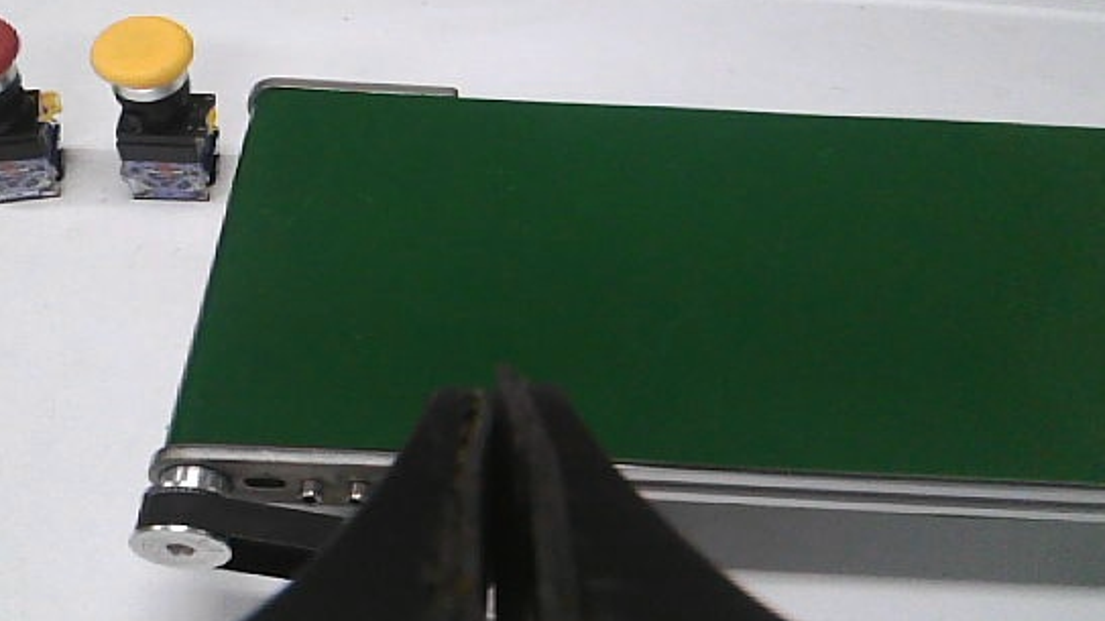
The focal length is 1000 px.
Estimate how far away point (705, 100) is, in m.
0.49
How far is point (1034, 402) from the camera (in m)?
0.31
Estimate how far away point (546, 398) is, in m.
0.11
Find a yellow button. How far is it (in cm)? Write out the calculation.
Pixel: (141, 53)
Edges: (92, 52), (192, 52)
Apparent size = 192 − 92 = 100 px
Real size ≈ 3.7 cm
Depth = focal length × real size ÷ apparent size = 1000 × 3.7 ÷ 100 = 37.0 cm
